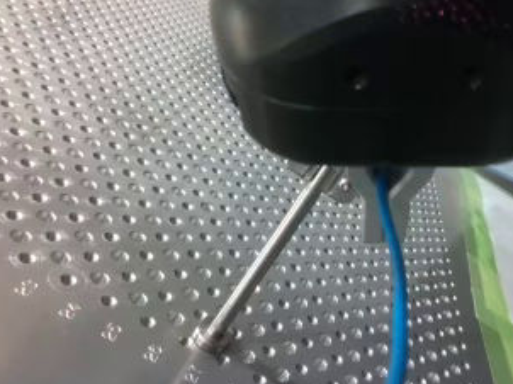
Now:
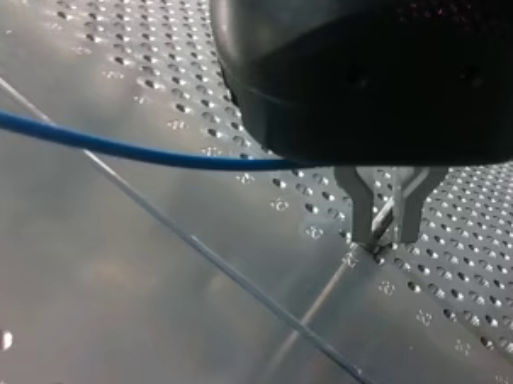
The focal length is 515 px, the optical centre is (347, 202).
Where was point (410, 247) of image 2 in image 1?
[254, 327]
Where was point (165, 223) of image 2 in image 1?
out of view
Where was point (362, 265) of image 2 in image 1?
[206, 376]
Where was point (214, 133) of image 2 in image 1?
[27, 255]
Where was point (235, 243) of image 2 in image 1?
out of view
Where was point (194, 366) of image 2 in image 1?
out of view
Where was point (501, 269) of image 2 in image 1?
[343, 314]
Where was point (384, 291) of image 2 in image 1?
out of view
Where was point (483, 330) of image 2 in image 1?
out of view
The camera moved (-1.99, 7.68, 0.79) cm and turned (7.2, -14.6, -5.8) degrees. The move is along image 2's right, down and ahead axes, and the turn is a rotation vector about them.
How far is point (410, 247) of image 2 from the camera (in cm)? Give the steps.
Same point in image 1: (254, 327)
Lens distortion: small
With the camera's turn undone = (254, 327) rotated by (-7.2, 14.6, 5.8) degrees = (369, 392)
Shift in y = 392 − 247 = 145 px
Pixels from centre = 392 − 202 = 190 px
Depth = (focal length × move down − pixels from centre × move ahead) / shift = (515 × 7.68 − 190 × 0.79) / 145 = (3955.2 − 150.1) / 145 = 3805.1 / 145 = 26.2 cm
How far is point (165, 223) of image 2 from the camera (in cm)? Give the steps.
Same point in image 1: out of view, so can't triangulate
Estimated depth ≈ 18.1 cm
